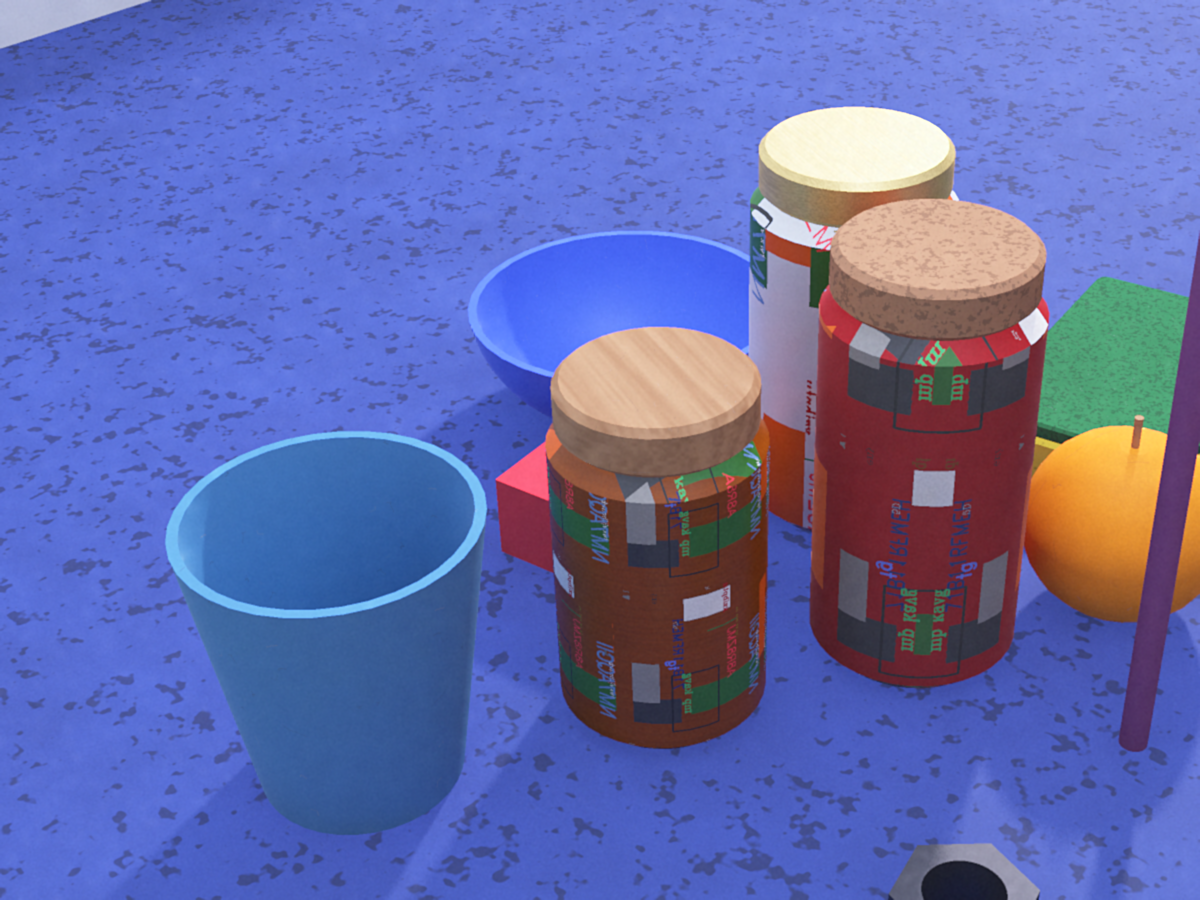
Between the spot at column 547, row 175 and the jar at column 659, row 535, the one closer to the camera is the jar at column 659, row 535.
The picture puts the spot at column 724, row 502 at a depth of 0.467 metres.
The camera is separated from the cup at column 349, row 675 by 0.450 metres.
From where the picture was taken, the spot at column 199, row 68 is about 0.971 metres away.
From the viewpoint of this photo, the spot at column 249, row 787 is 0.509 metres away.
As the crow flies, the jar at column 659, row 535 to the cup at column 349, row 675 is 0.086 metres.
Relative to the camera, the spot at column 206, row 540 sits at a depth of 0.485 metres.
